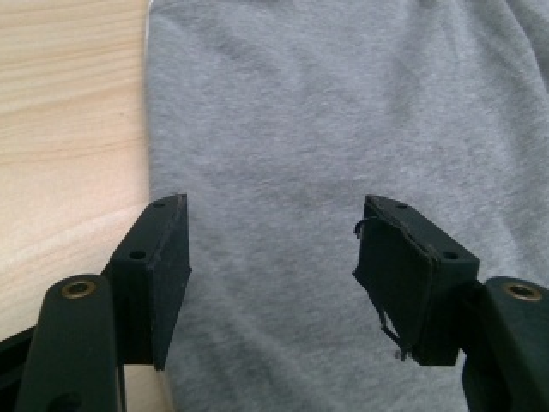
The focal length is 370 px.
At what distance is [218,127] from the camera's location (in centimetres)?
16.0

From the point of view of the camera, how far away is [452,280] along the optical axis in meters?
0.075

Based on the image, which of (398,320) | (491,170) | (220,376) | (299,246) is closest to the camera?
(398,320)

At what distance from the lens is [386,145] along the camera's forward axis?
0.559 feet

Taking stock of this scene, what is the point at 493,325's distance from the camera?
0.214ft

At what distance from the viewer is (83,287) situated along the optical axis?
6.8 cm

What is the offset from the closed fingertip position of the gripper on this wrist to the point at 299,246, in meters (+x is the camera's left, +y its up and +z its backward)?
(-0.008, -0.007, -0.026)

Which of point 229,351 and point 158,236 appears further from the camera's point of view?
point 229,351

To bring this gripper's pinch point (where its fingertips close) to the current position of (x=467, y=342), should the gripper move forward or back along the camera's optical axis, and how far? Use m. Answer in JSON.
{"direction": "back", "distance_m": 0.041}

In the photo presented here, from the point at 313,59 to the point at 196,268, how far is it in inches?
4.82

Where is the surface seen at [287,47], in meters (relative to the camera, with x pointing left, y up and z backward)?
(-0.006, 0.080, -0.189)

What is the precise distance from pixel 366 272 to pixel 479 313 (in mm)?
34

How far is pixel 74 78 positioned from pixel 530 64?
21.5 cm

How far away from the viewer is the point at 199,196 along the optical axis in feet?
0.465

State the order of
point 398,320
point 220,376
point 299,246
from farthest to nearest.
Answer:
point 299,246 > point 220,376 > point 398,320

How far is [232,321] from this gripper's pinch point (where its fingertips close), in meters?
0.034

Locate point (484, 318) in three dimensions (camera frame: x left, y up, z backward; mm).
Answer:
(-37, -20, -68)

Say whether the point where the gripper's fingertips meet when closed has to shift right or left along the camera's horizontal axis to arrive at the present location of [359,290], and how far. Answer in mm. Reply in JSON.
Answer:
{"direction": "right", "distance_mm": 30}

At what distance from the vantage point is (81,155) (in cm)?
14.1

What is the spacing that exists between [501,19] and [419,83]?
0.231ft

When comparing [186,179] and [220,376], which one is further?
[186,179]

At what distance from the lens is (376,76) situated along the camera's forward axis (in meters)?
0.188

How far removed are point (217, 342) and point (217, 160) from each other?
0.233 feet

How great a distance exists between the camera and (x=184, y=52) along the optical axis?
6.90 inches

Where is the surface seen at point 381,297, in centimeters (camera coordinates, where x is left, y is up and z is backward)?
(-2.6, -2.3, -9.4)

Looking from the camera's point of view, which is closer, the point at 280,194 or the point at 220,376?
the point at 220,376

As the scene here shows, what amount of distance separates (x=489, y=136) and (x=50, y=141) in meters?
0.188
